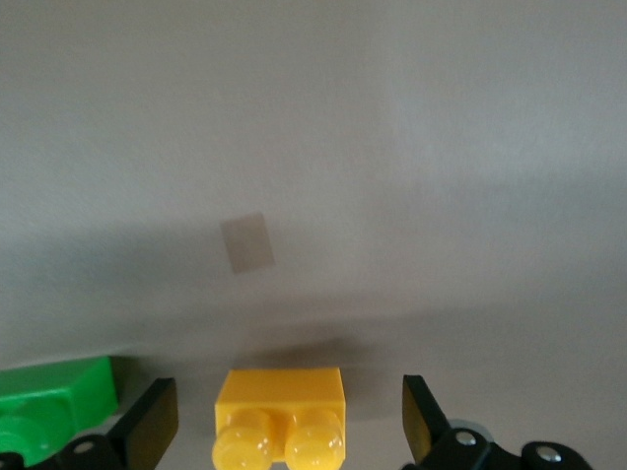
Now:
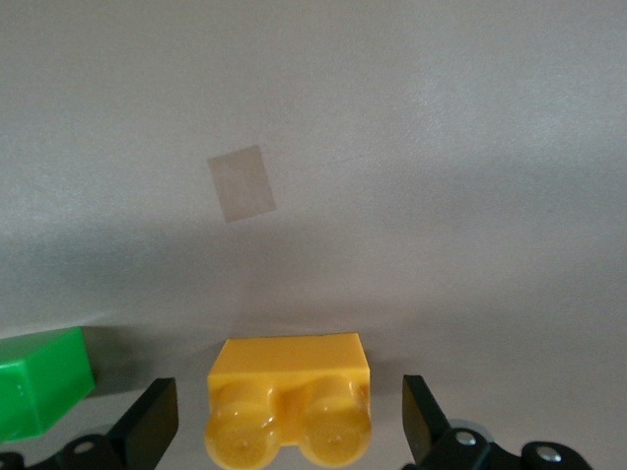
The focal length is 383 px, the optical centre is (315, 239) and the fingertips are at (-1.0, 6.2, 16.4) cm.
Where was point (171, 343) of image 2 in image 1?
[183, 370]
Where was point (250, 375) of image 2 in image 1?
[249, 405]
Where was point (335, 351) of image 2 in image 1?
[319, 385]
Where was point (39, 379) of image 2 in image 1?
[79, 402]
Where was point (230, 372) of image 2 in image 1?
[232, 401]
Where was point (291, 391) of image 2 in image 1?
[282, 417]
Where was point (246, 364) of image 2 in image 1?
[246, 394]
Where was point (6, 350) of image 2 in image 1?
[53, 376]
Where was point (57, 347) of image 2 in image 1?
[91, 375]
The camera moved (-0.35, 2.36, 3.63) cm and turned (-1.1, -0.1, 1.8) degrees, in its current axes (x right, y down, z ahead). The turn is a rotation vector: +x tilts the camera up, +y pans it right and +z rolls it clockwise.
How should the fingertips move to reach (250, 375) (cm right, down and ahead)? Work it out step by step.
Same point in image 1: (249, 405)
Lens distortion: small
Corrected for the turn = (249, 405) rotated by (1.1, 0.1, -1.8) degrees = (255, 398)
Shift in y = 398 - 375 = 23 px
Pixels from centre = 398 - 239 = 159 px
Depth = (focal length * move down - pixels from centre * move ahead) / shift = (383 * 2.36 - 159 * 3.63) / 23 = (903.88 - 577.17) / 23 = 326.71 / 23 = 14.2 cm
Right of the camera = (x - centre x) * depth / focal length = (250 - 315) * 14.2 / 383 = -2.4 cm
Down from the camera = (y - centre y) * depth / focal length = (375 - 239) * 14.2 / 383 = 5.0 cm
From the fingertips = (right, down, depth) - fingertips = (-2.4, 5.0, 14.2) - (-1.0, 6.2, 16.4) = (-1.4, -1.2, -2.2) cm
Would the fingertips close on that exact spot? maybe
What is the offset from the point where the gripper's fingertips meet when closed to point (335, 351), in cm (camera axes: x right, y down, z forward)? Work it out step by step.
Same point in image 1: (319, 385)
Lens distortion: small
Corrected for the turn = (319, 385) rotated by (1.1, 0.1, -1.8) degrees = (324, 376)
Shift in y = 376 - 351 = 25 px
Pixels from centre = 376 - 239 = 137 px
Depth = (focal length * move down - pixels from centre * move ahead) / shift = (383 * 2.36 - 137 * 3.63) / 25 = (903.88 - 497.31) / 25 = 406.57 / 25 = 16.3 cm
Right of the camera = (x - centre x) * depth / focal length = (335 - 315) * 16.3 / 383 = 0.9 cm
Down from the camera = (y - centre y) * depth / focal length = (351 - 239) * 16.3 / 383 = 4.8 cm
From the fingertips = (right, down, depth) - fingertips = (0.9, 4.8, 16.3) - (-1.0, 6.2, 16.4) = (1.9, -1.4, -0.1) cm
Would the fingertips close on that exact spot? maybe
